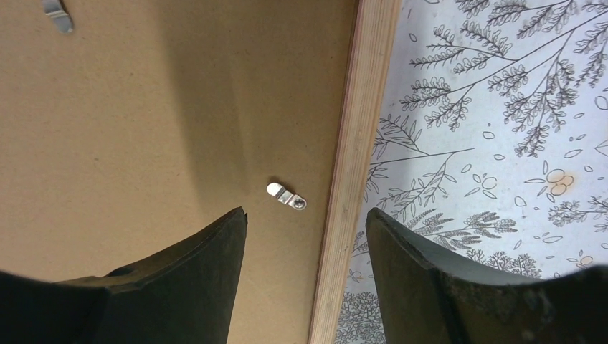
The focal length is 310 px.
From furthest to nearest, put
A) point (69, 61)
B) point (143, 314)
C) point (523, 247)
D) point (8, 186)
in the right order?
point (523, 247) → point (8, 186) → point (69, 61) → point (143, 314)

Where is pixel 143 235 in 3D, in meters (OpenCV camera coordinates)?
(-0.095, 0.035, 0.178)

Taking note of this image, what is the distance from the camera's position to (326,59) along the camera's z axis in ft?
0.466

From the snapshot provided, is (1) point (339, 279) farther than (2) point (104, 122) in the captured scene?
Yes

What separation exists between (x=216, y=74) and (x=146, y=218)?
9.1cm

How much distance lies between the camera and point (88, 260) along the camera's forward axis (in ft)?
0.606

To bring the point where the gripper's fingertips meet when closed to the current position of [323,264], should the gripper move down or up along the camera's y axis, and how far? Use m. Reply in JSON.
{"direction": "down", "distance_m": 0.034}

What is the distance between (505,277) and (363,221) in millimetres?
120

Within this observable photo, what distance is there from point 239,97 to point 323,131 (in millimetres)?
44

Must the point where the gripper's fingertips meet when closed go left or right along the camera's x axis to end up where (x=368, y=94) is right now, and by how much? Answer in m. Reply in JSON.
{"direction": "right", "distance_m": 0.029}

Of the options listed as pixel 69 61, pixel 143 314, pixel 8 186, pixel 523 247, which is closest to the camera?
pixel 143 314

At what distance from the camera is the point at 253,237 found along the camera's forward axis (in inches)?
7.09

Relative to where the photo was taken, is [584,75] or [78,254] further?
[78,254]

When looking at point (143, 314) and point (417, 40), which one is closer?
point (143, 314)

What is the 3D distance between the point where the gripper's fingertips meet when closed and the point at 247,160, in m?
0.042

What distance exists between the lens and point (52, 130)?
0.152 m

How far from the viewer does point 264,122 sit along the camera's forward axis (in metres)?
0.153

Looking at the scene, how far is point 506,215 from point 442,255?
0.415 ft

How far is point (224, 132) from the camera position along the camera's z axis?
0.154 m

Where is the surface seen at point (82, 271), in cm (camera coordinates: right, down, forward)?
(-13.7, 5.9, 18.8)

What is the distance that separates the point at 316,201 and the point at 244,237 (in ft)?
0.152

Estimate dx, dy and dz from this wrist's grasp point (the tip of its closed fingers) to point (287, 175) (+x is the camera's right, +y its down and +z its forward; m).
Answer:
(-0.010, -0.018, 0.015)

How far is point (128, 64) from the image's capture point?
5.54 inches

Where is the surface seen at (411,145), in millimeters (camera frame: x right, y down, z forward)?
(56, -16, 165)

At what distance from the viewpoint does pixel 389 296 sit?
0.345 ft

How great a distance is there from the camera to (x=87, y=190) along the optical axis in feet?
0.544

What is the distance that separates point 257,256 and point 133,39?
12.9 cm
